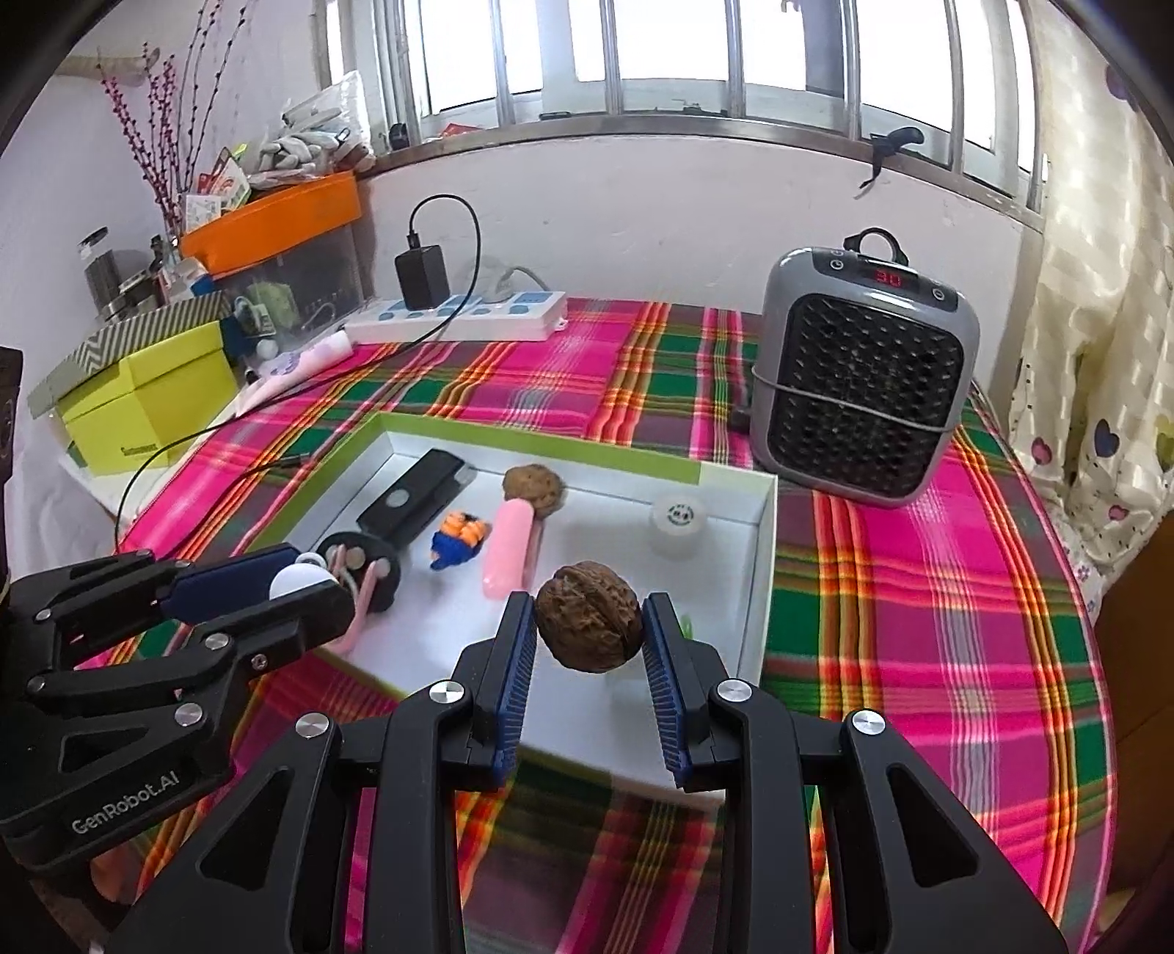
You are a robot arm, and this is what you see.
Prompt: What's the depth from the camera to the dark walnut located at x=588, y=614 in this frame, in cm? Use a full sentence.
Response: The camera is separated from the dark walnut located at x=588, y=614 by 10.6 cm.

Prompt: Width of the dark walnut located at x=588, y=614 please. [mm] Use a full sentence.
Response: The true width of the dark walnut located at x=588, y=614 is 26 mm.

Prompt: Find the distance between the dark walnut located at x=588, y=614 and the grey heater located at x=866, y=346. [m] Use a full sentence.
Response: Going straight from the dark walnut located at x=588, y=614 to the grey heater located at x=866, y=346 covers 0.173 m.

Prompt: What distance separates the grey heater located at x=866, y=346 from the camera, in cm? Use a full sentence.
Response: The grey heater located at x=866, y=346 has a depth from the camera of 17.0 cm.

